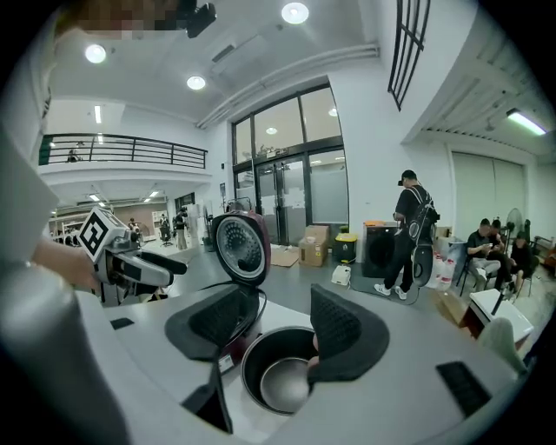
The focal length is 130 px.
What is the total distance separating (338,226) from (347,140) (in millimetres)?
1933

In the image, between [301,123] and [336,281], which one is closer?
[336,281]

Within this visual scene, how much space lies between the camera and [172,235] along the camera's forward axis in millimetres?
5162

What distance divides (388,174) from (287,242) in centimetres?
290.5

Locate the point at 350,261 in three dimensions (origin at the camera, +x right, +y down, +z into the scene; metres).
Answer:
(1.432, 0.805, 2.265)

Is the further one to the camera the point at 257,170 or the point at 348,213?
the point at 257,170

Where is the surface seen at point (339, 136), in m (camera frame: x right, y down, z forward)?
(1.441, -1.902, 2.530)

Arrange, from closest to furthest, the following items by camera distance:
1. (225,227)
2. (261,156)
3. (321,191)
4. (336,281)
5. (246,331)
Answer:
1. (246,331)
2. (225,227)
3. (336,281)
4. (321,191)
5. (261,156)

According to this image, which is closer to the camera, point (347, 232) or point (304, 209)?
point (347, 232)

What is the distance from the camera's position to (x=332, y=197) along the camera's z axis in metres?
2.896

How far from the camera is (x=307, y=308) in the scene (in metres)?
1.375

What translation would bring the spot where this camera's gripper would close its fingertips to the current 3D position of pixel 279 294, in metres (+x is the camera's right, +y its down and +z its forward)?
(0.053, 1.013, 1.613)

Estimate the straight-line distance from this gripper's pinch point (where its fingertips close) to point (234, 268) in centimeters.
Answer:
44.1

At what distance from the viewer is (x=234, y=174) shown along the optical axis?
425.0 centimetres

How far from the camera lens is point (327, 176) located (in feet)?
9.441

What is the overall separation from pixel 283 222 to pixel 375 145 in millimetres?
2815

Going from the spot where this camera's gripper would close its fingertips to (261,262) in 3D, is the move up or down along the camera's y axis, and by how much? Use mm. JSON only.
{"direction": "down", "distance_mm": 87}

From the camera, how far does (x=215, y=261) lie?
9.675ft

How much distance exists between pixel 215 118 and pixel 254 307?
17.866 feet

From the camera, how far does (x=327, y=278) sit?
76.78 inches

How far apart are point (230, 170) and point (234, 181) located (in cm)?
37.1

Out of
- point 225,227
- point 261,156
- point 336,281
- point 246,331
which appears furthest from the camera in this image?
point 261,156

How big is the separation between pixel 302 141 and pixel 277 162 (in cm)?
88.2

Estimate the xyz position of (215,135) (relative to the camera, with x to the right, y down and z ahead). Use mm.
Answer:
(-2201, -3085, 4077)

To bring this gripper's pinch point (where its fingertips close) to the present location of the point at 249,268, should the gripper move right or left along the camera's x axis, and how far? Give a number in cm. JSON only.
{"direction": "left", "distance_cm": 8.9}

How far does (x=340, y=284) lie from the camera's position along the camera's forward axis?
1.745 m

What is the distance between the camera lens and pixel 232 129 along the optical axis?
13.335 feet
